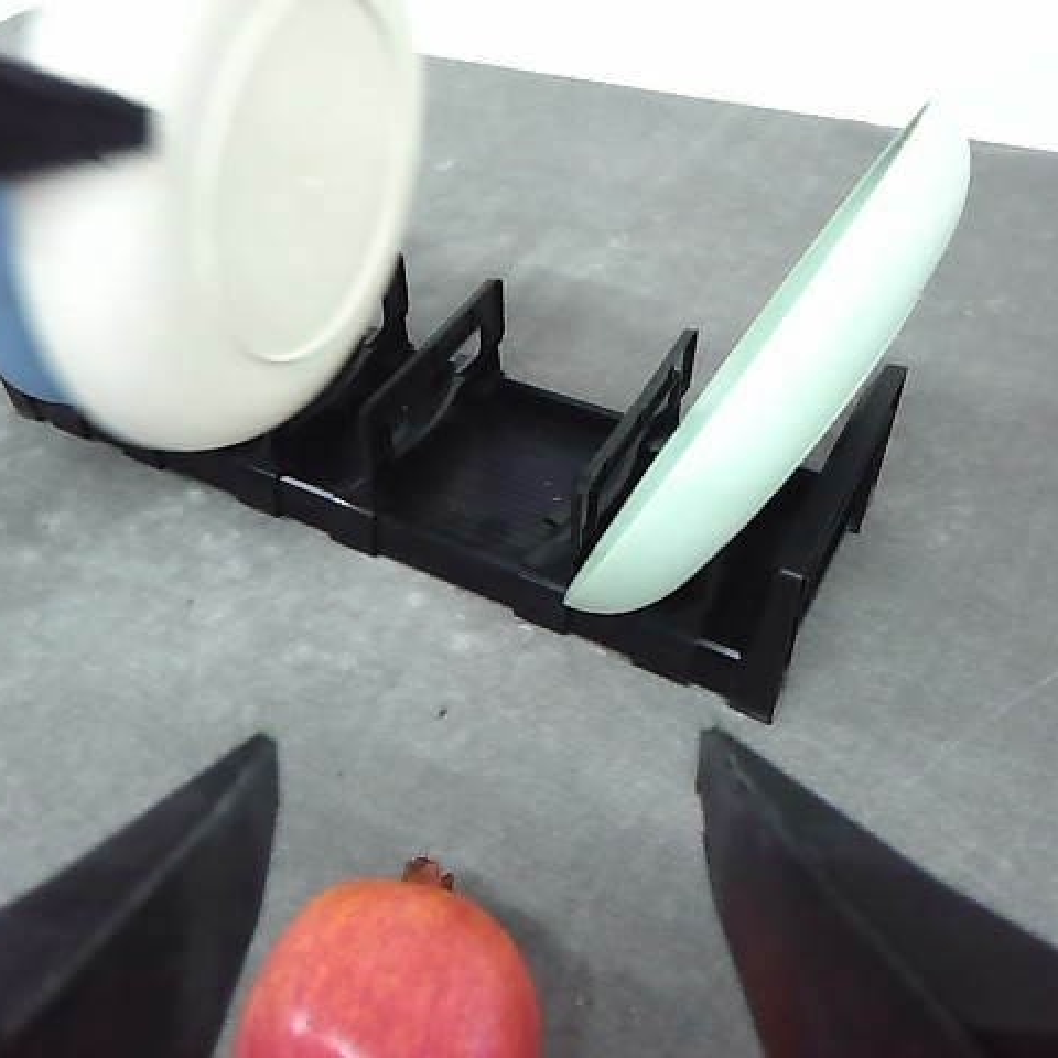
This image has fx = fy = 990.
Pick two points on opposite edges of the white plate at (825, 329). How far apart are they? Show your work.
Actual size ≈ 16.5 cm
Edge pixels: (614, 611), (966, 142)
Size in the image = √((966 - 614)² + (611 - 142)²) = 586 px
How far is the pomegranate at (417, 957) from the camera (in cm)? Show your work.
Actual size ≈ 6.3 cm
Edge pixels: (270, 957), (521, 957)
Size in the image = 521 - 270 = 251 px
Depth = focal length × actual size / size in the image = 990 × 6.3 / 251 = 24.8 cm
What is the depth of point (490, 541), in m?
0.425
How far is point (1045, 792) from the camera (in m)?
0.334
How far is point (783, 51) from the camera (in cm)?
67.2
